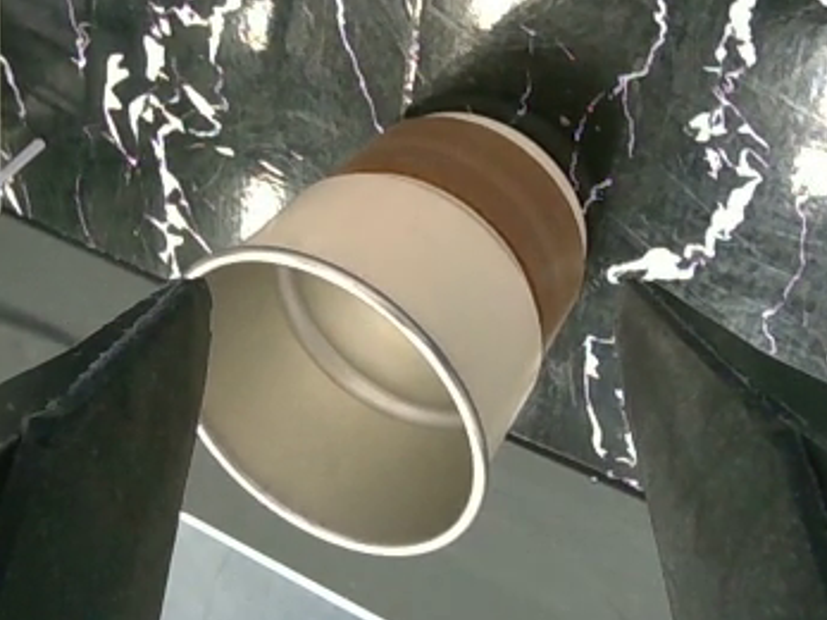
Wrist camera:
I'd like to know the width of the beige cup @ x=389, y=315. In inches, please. I'd put it at 2.7 inches.
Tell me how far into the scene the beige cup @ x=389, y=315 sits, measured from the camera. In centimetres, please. Approximately 17.2 centimetres.
